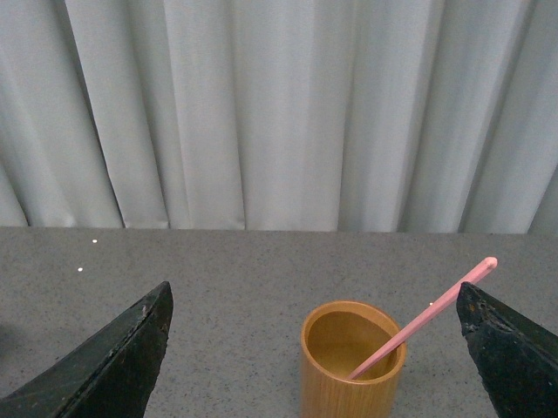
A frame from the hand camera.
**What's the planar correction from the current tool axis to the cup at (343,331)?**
The in-plane displacement from the gripper axis to the cup at (343,331) amounts to 5.1 centimeters right and 18.4 centimeters down.

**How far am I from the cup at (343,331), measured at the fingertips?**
The gap from the gripper tips to the cup at (343,331) is around 24.1 centimeters.

